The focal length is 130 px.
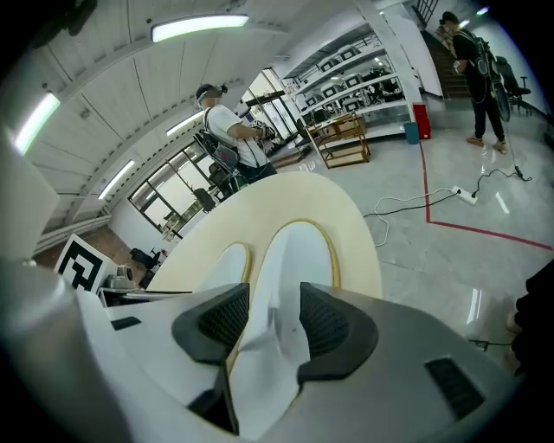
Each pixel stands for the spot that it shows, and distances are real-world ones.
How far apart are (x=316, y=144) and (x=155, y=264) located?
5.496m

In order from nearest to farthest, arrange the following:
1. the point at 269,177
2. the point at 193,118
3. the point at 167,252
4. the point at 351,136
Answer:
the point at 269,177 < the point at 351,136 < the point at 193,118 < the point at 167,252

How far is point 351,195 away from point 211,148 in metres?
1.401

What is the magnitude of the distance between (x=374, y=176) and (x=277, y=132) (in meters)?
6.167

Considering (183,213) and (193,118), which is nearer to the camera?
(193,118)

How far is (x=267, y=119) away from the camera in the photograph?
5.608 meters

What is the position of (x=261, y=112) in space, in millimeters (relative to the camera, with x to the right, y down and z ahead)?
(-594, -5197, 5374)

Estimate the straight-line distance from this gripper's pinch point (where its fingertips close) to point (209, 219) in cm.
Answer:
68.2

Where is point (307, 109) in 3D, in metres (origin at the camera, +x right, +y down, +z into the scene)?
(0.661, -2.148, 2.110)

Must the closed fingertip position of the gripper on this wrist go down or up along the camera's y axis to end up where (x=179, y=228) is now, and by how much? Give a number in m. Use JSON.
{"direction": "down", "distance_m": 0.315}

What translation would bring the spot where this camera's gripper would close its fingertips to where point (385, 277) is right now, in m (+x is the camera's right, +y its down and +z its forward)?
(0.668, 0.296, 0.498)

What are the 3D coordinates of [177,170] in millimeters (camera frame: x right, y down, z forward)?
(-3447, -1744, 3952)

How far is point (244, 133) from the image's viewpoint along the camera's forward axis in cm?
91.5

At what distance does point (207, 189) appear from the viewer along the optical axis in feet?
15.176

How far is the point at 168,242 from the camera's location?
387.4 centimetres

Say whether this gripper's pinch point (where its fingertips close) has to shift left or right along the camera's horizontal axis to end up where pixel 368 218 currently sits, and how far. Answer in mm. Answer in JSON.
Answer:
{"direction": "right", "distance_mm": 798}

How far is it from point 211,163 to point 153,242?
3.604 meters

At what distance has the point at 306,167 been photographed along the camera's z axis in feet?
8.602

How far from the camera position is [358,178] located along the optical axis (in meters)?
1.404

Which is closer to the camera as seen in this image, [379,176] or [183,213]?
[379,176]

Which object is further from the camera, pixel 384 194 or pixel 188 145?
pixel 188 145

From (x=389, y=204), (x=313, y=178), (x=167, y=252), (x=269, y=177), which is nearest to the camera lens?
(x=313, y=178)

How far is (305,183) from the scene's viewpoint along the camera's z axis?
34.1 cm

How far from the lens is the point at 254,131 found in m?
0.979

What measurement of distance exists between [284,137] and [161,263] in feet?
25.007

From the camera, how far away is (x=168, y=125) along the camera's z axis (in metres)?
2.481

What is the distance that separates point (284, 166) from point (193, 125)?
3532 mm
